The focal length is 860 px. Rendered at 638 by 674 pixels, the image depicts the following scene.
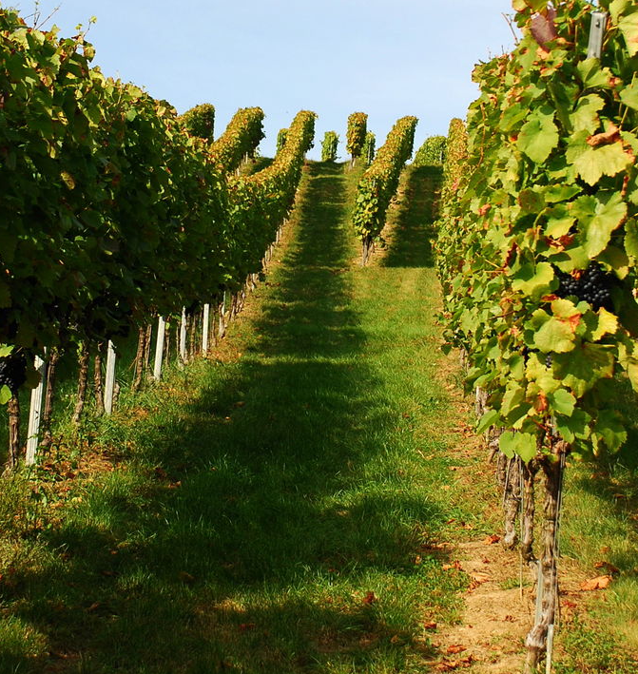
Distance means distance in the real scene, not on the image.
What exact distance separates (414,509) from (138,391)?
200 inches

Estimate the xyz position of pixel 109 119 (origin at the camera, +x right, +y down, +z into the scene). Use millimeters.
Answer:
(-1887, -1964, 7679)

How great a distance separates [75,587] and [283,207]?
23.9 meters

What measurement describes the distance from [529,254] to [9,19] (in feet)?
11.9

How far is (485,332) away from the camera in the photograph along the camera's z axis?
6.30 metres

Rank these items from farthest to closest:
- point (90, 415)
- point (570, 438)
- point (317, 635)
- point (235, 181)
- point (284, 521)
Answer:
point (235, 181) → point (90, 415) → point (284, 521) → point (317, 635) → point (570, 438)

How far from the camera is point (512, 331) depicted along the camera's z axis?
513 cm

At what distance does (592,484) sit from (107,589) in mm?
4994

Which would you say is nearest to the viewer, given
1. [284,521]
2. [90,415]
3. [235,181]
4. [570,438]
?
[570,438]

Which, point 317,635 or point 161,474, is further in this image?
point 161,474

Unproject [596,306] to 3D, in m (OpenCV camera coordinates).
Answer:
(1.54, -0.17, 4.79)

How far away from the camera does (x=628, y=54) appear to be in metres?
4.65

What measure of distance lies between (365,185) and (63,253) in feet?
75.9

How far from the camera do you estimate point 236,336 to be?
1804 cm

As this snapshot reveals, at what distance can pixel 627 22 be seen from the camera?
457 cm

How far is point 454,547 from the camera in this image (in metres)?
7.17

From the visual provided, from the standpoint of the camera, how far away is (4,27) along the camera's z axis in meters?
5.47

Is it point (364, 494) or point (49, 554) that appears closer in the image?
point (49, 554)

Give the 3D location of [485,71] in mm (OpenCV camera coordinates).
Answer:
(1518, -2421, 7823)

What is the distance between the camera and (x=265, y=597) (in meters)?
5.92

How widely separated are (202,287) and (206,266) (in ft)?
1.48

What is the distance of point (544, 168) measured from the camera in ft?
16.0

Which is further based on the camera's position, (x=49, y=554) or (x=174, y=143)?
(x=174, y=143)
